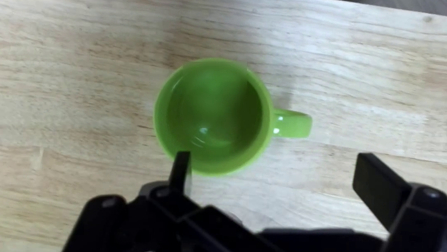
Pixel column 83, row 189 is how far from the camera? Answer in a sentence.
The z-distance from the camera to pixel column 83, row 189 is 32.4 centimetres.

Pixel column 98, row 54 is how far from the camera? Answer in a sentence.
The z-distance from the camera to pixel column 98, row 54 is 30.5 centimetres.

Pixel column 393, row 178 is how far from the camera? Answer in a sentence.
The z-distance from the camera to pixel column 393, row 178 is 13.0 centimetres.

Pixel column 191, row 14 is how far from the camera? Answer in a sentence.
The z-distance from the camera to pixel column 191, row 14 is 29.8 centimetres.

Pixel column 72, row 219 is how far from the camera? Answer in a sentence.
The z-distance from the camera to pixel column 72, row 219 is 32.9 centimetres.

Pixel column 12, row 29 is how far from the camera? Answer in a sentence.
The z-distance from the camera to pixel column 12, row 29 is 30.3 centimetres.

